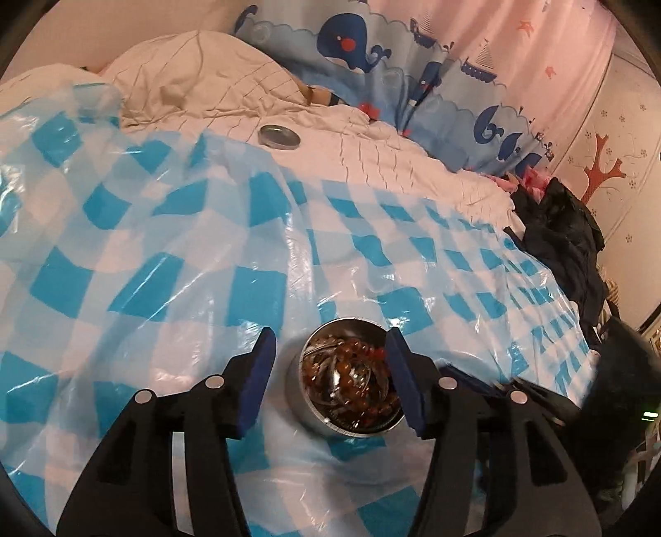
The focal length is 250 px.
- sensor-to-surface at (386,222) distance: 16.8 in
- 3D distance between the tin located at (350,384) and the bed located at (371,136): 31.0 in
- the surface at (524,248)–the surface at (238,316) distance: 37.4 in
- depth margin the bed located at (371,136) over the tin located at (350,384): 22.8 in
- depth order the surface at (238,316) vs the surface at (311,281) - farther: The surface at (311,281)
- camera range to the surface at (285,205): 9.7 in
